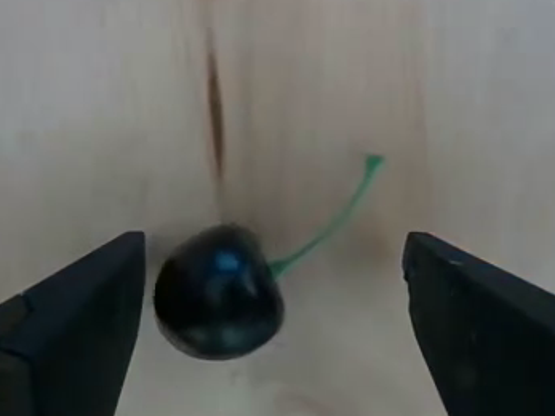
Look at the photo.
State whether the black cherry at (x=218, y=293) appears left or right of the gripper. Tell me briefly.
Relative to my fingers, the black cherry at (x=218, y=293) is on my left.

